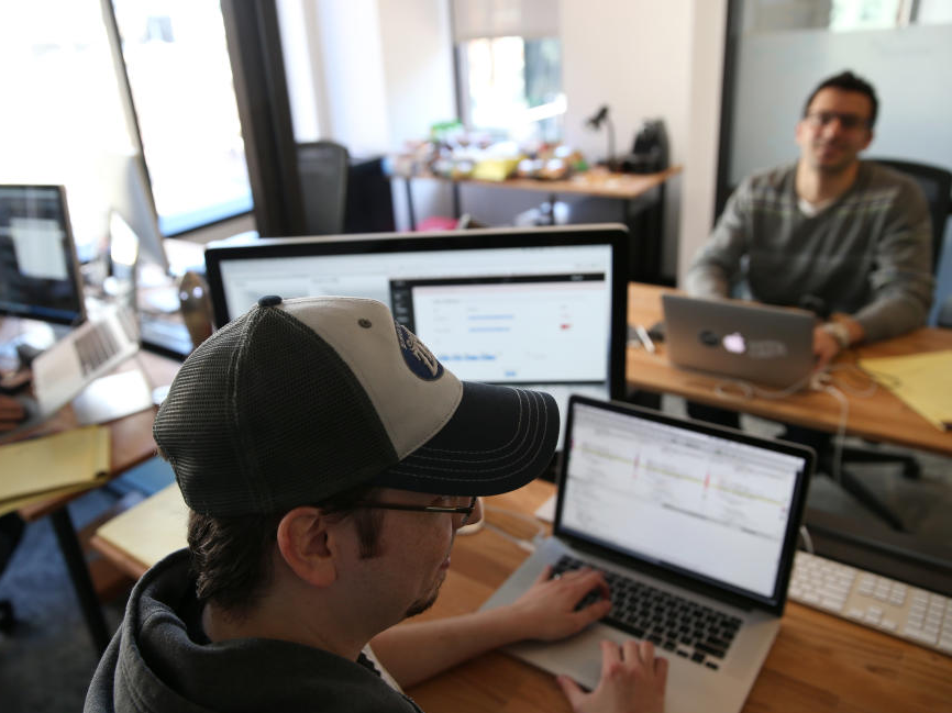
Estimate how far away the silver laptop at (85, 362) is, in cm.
186.0
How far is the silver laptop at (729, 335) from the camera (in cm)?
165.3
